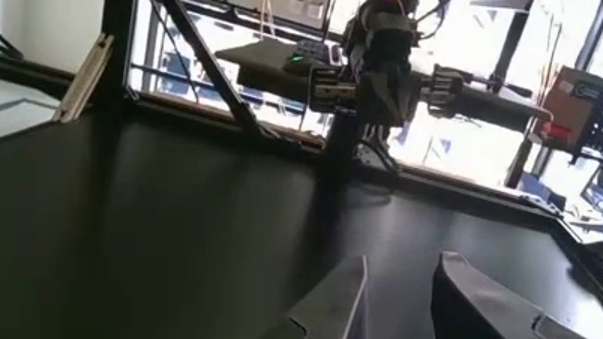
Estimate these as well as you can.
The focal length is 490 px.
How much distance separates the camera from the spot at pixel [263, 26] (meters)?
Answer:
3.001 m
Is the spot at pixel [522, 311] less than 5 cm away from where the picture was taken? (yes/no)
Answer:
No
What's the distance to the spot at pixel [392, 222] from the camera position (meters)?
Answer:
0.579 m
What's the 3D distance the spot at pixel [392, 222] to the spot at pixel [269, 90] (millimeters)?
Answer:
612 mm
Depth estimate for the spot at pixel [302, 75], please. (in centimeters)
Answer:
109.8 cm
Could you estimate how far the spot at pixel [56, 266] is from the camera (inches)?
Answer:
14.3 in
